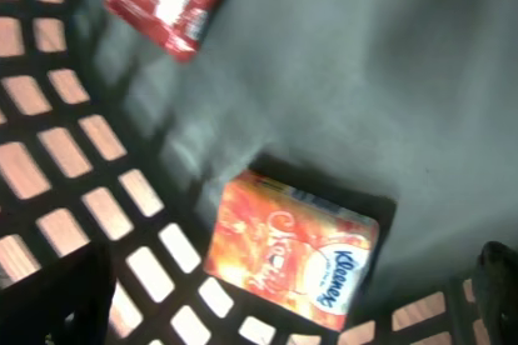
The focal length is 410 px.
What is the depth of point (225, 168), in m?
0.217
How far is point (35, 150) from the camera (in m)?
0.179
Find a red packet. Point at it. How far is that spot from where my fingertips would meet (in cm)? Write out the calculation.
Where the fingertips would meet: pixel (288, 264), depth ≈ 9.5 cm
Red packet: pixel (293, 244), depth ≈ 18.3 cm
Ahead = object depth - fingertip depth = 18.3 - 9.5 = 8.8 cm
Right of the fingertips ≈ 0.1 cm
Down from the fingertips ≈ 2.2 cm
Total distance = √(ahead² + right² + down²) = √(8.8² + 0.1² + 2.2²) = 9.1 cm
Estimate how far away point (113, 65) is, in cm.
22.3
